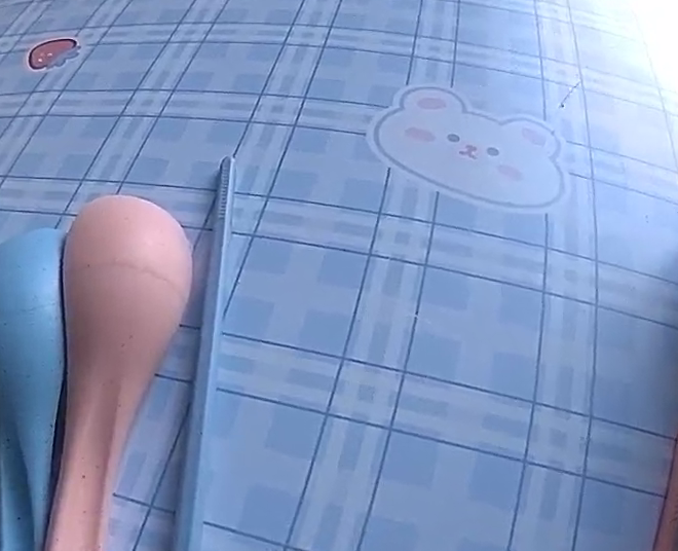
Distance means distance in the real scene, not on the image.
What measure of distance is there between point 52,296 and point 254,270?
58 mm

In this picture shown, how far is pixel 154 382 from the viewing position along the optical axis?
160 mm

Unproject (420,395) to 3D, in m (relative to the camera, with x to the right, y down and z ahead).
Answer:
(0.021, 0.029, 0.156)

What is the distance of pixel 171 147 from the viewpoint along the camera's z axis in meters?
0.21

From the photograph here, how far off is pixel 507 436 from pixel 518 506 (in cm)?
1.8

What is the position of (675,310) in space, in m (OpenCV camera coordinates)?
(0.102, 0.005, 0.170)

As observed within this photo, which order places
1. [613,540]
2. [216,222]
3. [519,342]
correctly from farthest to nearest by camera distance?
[216,222] > [519,342] > [613,540]

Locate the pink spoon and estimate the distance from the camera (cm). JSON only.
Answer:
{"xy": [124, 284], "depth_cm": 15.2}

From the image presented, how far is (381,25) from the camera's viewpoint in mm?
254

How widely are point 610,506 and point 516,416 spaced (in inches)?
1.31

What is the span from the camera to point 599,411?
0.501 feet

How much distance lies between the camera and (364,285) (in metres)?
0.18

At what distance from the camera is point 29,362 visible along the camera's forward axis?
139 mm

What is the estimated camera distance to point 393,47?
0.795 feet

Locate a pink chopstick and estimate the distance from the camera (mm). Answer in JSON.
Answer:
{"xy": [664, 541], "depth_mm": 132}

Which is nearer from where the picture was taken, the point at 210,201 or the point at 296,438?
the point at 296,438

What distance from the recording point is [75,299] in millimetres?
149

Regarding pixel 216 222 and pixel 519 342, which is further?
pixel 216 222

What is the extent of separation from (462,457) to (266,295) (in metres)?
0.07
